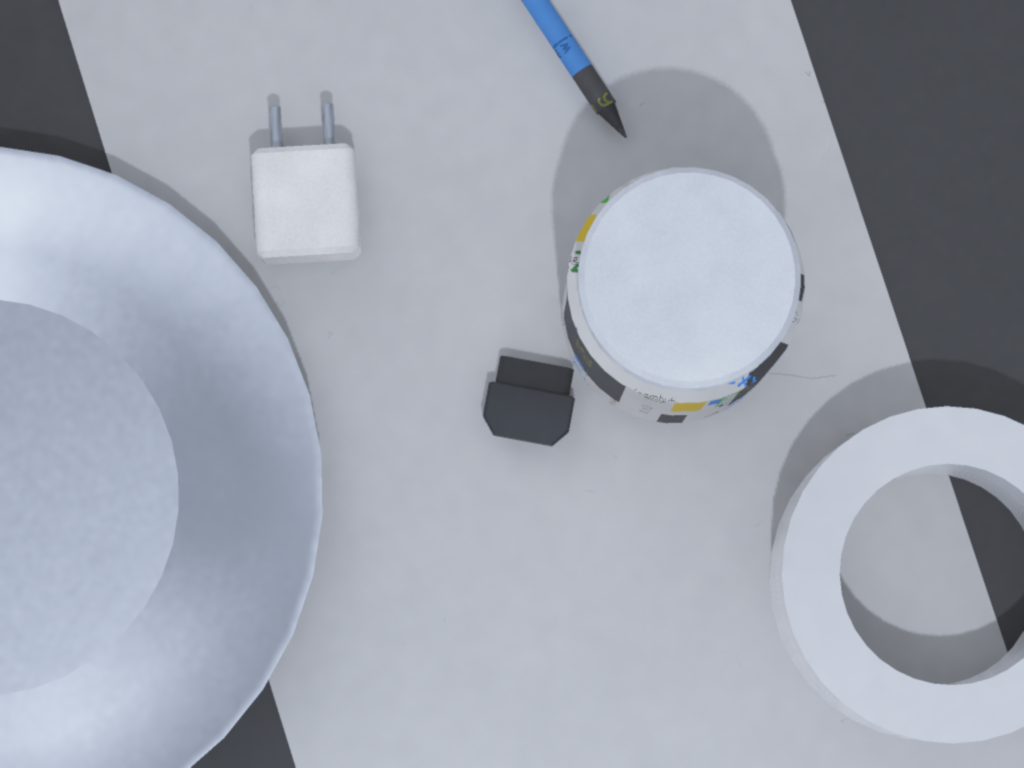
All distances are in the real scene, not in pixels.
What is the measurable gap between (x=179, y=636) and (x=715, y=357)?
0.23m

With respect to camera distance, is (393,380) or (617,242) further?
(393,380)

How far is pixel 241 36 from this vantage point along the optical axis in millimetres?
1138

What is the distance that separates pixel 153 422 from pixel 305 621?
90mm

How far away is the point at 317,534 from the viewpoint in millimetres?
1099

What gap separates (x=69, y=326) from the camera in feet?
3.69

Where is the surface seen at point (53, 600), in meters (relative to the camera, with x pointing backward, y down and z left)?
(-1.114, 0.077, 0.163)

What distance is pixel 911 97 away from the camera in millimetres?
1139

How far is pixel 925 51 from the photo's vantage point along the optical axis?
1140mm

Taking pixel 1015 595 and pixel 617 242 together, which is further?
pixel 1015 595

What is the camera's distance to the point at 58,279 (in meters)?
1.12

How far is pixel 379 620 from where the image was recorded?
1.12m

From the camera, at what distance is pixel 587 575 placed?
1.12m

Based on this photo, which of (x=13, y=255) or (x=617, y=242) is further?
(x=13, y=255)

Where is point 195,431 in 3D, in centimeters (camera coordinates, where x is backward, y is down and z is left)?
(-111.7, 1.7, 11.3)

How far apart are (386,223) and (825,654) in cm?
22.3

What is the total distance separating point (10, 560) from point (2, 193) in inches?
5.16

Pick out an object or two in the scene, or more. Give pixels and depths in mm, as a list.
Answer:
- plug (305, 197): 1109 mm
